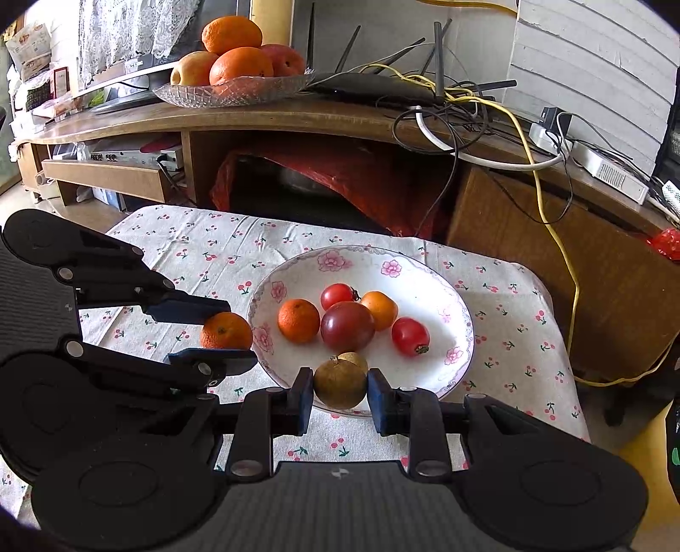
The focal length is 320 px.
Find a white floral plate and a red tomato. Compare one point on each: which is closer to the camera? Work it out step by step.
White floral plate: at (423, 296), depth ≈ 28.5 cm
Red tomato: at (409, 334), depth ≈ 23.5 cm
Comparison: 23.5 < 28.5
Answer: red tomato
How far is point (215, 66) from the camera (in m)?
0.287
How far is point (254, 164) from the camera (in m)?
0.440
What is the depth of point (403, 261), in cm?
29.8
